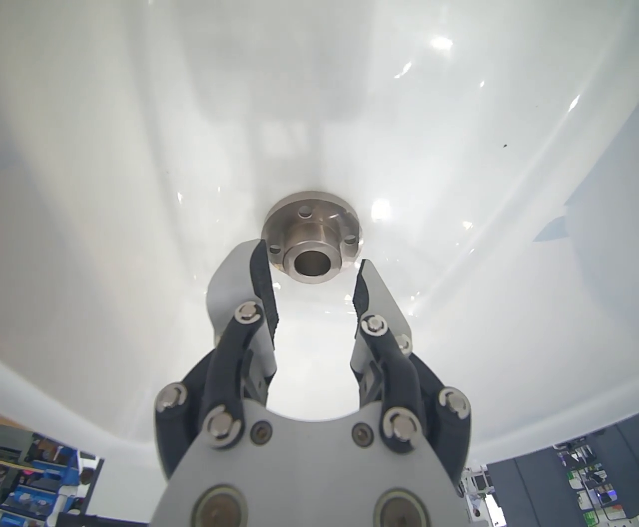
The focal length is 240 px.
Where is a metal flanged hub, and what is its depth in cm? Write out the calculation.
Pixel: (313, 234)
Edges: (297, 193), (328, 280)
Size in the image = sqrt((328 - 297)^2 + (280 - 193)^2) = 92 px
True size: about 5.1 cm
Distance = focal length * true size / size in the image = 240 * 5.1 / 92 = 13.3 cm
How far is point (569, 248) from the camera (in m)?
0.146
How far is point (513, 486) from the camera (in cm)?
298.8
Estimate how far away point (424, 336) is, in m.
0.213
